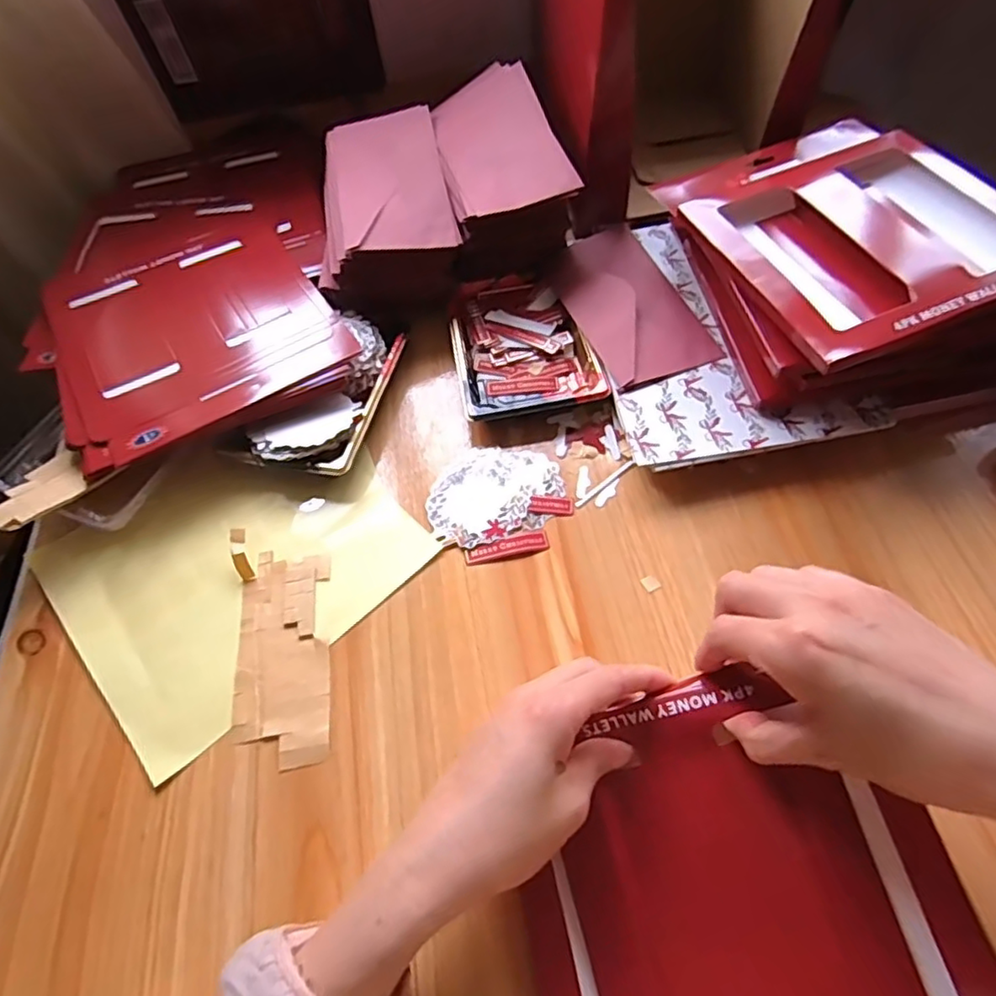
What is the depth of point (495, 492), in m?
0.455
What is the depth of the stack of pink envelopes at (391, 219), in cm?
56.5
